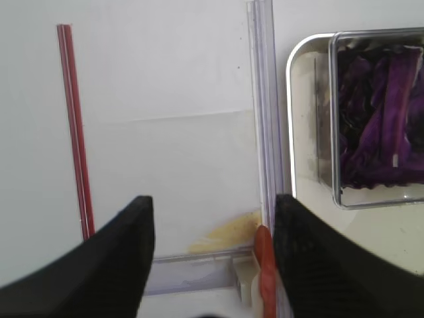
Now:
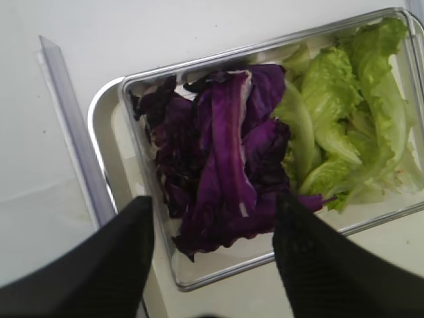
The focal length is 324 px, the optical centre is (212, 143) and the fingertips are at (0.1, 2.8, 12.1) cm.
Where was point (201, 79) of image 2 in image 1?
[378, 47]
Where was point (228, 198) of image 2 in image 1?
[383, 149]
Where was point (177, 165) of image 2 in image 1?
[348, 113]
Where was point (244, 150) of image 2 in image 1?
[408, 112]
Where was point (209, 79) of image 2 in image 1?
[386, 49]
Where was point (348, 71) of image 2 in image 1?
out of view
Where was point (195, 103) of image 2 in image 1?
[373, 66]
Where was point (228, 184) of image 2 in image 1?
[388, 137]
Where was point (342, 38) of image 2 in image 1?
out of view
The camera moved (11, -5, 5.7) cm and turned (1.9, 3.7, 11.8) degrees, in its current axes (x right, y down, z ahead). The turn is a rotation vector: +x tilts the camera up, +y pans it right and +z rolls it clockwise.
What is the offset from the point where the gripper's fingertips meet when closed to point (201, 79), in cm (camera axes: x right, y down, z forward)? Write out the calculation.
In image 1: (378, 47)
Lens distortion: small
With the camera's turn undone = (378, 47) rotated by (-1.9, -3.7, -11.8) degrees = (330, 33)
Shift in x = 330 - 201 = 129 px
Pixels from centre = 330 - 212 = 118 px
Depth = (focal length × move right - pixels from centre × move ahead) / shift = (324 × 11 - 118 × 5.7) / 129 = (3564 - 672.6) / 129 = 2891.4 / 129 = 22.4 cm
Right of the camera = (x - centre x) × depth / focal length = (201 - 212) × 22.4 / 324 = -0.8 cm
Down from the camera = (y - centre y) × depth / focal length = (79 - 143) × 22.4 / 324 = -4.4 cm
Offset = (right, down, depth) - fingertips = (-0.8, -4.4, 22.4) - (0.1, 2.8, 12.1) = (-0.9, -7.2, 10.3) cm
If I closed now, would that point be between the fingertips? no
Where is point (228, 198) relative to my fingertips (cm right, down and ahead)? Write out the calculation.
In image 1: (383, 149)
Lens distortion: small
With the camera's turn undone = (383, 149) rotated by (-1.9, -3.7, -11.8) degrees = (356, 127)
Shift in x = 356 - 228 = 128 px
Pixels from centre = 356 - 212 = 144 px
Depth = (focal length × move right - pixels from centre × move ahead) / shift = (324 × 11 - 144 × 5.7) / 128 = (3564 - 820.8) / 128 = 2743.2 / 128 = 21.4 cm
Right of the camera = (x - centre x) × depth / focal length = (228 - 212) × 21.4 / 324 = 1.1 cm
Down from the camera = (y - centre y) × depth / focal length = (198 - 143) × 21.4 / 324 = 3.6 cm
Offset = (right, down, depth) - fingertips = (1.1, 3.6, 21.4) - (0.1, 2.8, 12.1) = (1.0, 0.8, 9.3) cm
If I closed now, would that point be between the fingertips? no
